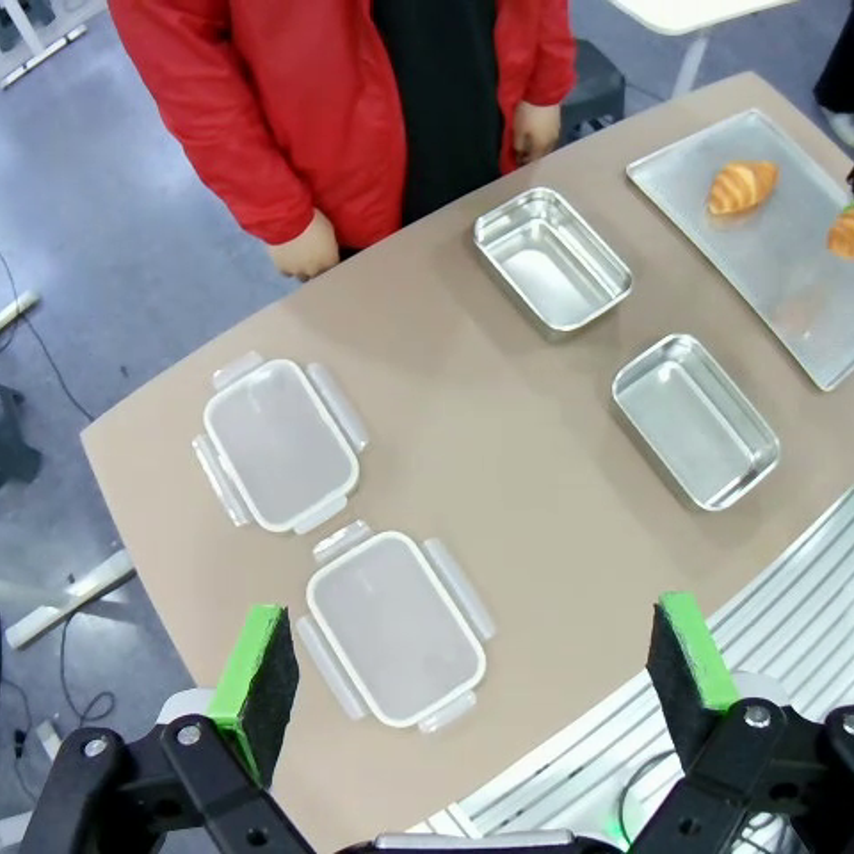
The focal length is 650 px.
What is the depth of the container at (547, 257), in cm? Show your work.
Actual size ~ 18.1 cm
Edge pixels: (501, 206), (600, 316)
Size in pixels = sqrt((600 - 501)**2 + (316 - 206)**2) = 148 px
Depth = focal length * actual size / size in pixels = 650 * 18.1 / 148 = 79.5 cm
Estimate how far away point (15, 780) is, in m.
1.324
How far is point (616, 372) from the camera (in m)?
0.740
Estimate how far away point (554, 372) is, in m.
0.739
